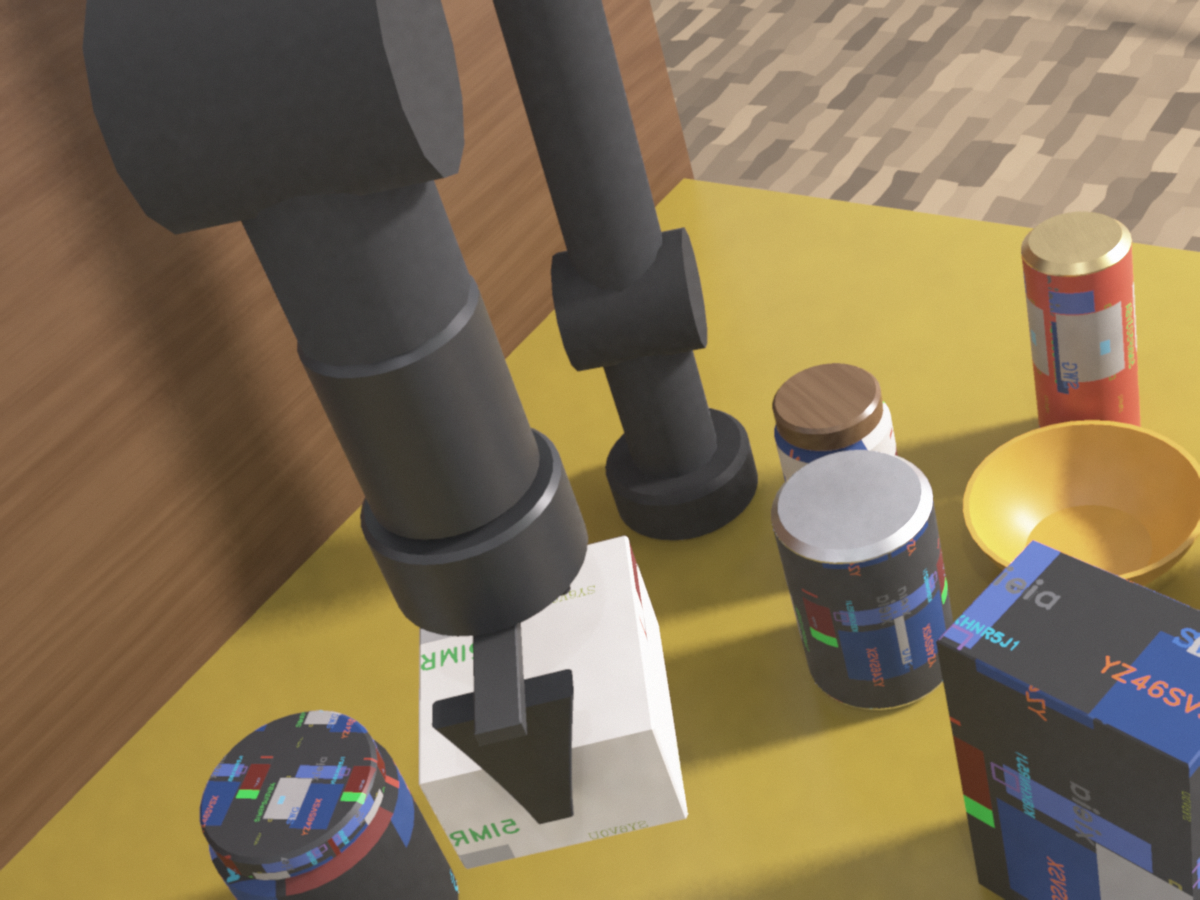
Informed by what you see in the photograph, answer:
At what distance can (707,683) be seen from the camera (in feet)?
2.64

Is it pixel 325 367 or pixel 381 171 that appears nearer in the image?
pixel 381 171

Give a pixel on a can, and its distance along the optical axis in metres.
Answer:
(1082, 319), 0.786 metres

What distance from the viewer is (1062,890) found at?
0.63 metres

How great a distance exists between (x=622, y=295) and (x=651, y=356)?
4.2 cm

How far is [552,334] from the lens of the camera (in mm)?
1078

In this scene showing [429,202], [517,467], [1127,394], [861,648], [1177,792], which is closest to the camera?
[429,202]

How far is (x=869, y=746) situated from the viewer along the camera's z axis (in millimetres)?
750

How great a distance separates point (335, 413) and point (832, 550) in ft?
1.09

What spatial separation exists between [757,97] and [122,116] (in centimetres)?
251.5

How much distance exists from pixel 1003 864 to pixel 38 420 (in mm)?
505

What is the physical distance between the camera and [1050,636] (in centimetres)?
56.9

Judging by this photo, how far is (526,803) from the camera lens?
18.60 inches

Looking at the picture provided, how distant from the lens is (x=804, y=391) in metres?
0.80

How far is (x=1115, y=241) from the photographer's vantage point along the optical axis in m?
0.78

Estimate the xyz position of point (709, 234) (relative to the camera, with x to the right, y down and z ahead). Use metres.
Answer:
(0.078, -0.154, 1.122)

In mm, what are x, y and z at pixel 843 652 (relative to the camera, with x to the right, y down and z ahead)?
(114, 95, 738)

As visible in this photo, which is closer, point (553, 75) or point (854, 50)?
point (553, 75)
